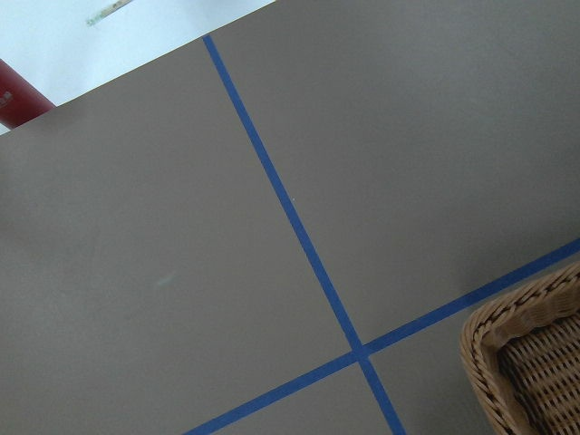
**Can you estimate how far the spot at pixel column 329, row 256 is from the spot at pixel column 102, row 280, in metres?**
That's roughly 0.233 m.

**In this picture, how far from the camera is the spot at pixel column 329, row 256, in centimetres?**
I'd say 40.5 cm.

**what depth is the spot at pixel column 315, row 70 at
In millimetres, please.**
Estimated at 472 mm.

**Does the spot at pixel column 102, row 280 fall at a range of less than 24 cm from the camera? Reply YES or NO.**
NO

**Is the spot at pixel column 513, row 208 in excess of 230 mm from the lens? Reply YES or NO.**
YES

